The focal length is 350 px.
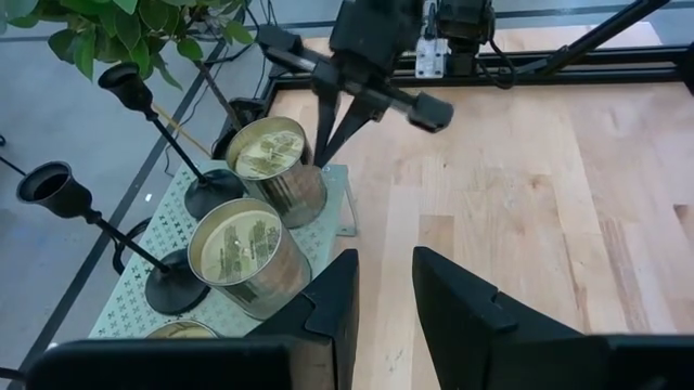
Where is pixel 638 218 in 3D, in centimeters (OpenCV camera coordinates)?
(38.5, 2.6, 46.4)

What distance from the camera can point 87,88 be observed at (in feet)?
7.92

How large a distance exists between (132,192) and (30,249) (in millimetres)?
532

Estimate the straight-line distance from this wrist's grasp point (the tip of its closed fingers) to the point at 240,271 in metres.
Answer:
0.19

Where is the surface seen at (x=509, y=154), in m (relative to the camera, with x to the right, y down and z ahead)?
(0.252, -0.071, 0.553)

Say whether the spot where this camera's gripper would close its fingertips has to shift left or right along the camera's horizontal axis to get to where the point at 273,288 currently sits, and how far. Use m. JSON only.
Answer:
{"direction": "left", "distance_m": 0.070}

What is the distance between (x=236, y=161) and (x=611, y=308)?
45.0 centimetres

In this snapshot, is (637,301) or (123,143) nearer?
(637,301)

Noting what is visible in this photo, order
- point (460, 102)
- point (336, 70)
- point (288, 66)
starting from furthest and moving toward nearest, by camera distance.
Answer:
point (460, 102) > point (288, 66) > point (336, 70)

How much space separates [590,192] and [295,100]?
531 millimetres

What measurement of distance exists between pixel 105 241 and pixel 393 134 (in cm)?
165.1

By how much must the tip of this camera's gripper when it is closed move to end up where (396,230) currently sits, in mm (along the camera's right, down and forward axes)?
(57, 26, 398)

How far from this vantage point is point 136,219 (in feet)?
5.56

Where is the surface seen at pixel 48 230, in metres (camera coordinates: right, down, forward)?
(-1.520, 0.157, 1.748)

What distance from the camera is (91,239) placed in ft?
5.49

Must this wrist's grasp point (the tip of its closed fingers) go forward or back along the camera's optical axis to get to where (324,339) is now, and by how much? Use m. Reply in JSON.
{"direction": "back", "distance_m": 0.053}

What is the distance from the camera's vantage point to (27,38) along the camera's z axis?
299.2cm

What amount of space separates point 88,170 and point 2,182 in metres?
0.54

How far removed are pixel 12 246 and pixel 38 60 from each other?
6.106 ft

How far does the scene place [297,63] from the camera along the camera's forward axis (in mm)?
320

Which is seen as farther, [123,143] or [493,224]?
[123,143]

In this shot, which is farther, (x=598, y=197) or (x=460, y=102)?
(x=460, y=102)

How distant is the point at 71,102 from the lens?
2350 millimetres

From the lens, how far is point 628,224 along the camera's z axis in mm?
461

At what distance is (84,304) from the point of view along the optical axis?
1.48 meters

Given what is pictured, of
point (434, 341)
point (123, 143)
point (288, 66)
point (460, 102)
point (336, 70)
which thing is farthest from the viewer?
point (123, 143)

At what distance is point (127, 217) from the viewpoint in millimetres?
1713
